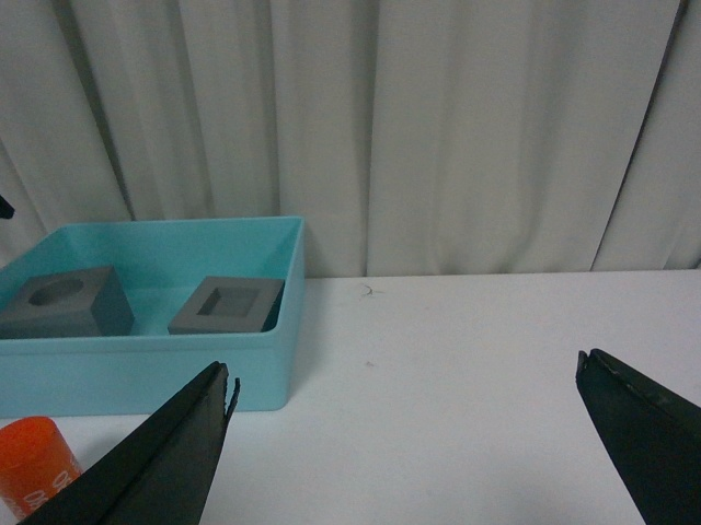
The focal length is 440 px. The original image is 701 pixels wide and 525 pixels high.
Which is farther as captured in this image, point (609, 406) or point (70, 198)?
point (70, 198)

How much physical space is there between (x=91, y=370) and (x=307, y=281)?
295mm

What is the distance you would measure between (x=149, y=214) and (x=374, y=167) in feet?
1.00

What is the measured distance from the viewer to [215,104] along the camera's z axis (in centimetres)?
48.1

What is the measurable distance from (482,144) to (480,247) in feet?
0.49

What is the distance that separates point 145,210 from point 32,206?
142 millimetres

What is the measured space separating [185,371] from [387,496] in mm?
200

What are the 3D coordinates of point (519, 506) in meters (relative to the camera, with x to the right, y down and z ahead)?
(0.131, 0.186, 0.335)

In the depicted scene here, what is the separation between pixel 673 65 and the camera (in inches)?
17.78

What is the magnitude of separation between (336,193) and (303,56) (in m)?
0.16

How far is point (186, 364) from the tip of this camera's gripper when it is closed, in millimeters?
322

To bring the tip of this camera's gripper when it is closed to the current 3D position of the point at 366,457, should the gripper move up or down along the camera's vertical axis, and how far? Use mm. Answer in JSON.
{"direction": "down", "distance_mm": 141}

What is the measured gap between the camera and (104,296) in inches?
18.36

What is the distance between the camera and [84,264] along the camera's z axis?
1.920ft

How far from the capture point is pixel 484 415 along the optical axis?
41.1 centimetres

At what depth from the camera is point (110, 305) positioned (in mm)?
479

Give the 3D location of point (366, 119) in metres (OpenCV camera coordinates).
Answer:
(0.018, -0.172, 0.506)

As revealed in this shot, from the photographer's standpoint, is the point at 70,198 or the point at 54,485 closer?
the point at 54,485

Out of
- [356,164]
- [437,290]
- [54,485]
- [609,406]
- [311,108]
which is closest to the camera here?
[609,406]

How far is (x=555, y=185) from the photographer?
0.54m

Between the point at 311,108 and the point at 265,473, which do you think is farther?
the point at 311,108

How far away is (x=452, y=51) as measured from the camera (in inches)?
17.79

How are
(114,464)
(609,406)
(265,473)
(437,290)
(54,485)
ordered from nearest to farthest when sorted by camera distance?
(114,464), (609,406), (54,485), (265,473), (437,290)

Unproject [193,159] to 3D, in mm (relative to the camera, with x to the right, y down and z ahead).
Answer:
(-194, -134, 535)

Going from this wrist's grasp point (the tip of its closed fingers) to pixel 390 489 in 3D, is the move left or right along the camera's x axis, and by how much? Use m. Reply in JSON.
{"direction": "right", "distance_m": 0.024}

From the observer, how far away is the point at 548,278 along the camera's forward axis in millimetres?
607

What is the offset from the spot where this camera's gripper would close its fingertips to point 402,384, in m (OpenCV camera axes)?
(0.045, 0.097, 0.346)
